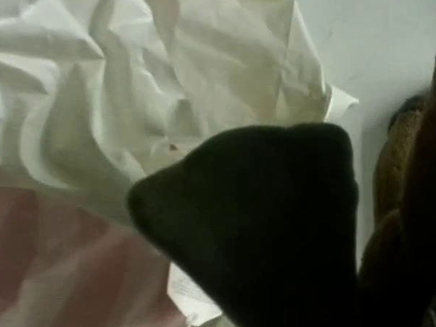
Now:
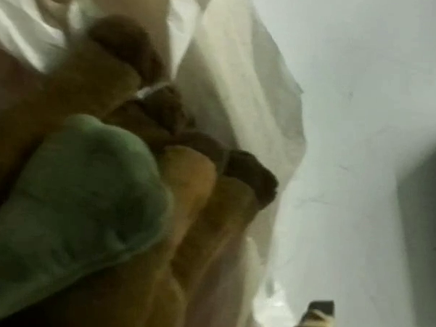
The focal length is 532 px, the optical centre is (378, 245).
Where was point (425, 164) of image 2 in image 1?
[392, 115]
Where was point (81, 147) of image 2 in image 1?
moved
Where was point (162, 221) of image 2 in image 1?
moved
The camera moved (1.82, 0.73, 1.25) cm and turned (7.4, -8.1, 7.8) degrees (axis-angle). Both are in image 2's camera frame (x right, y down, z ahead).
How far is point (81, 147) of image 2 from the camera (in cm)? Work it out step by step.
In image 1: it moved, so can't triangulate
Depth ≈ 19.6 cm
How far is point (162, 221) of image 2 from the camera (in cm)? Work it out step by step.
In image 1: it moved, so can't triangulate
Depth ≈ 20.5 cm
